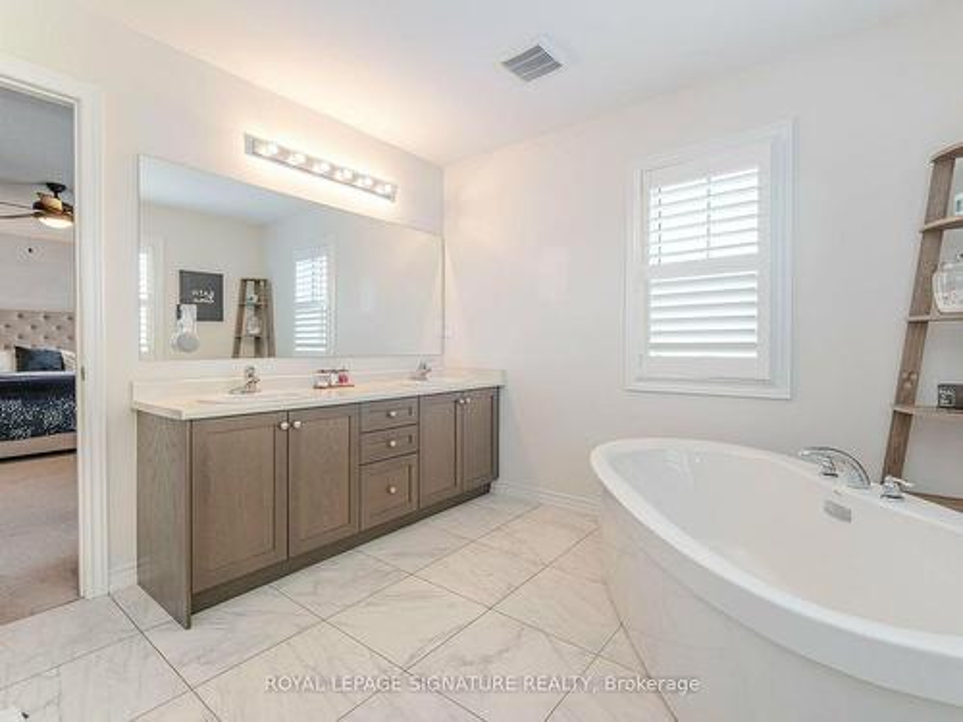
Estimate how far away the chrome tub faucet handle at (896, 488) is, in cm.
159.6
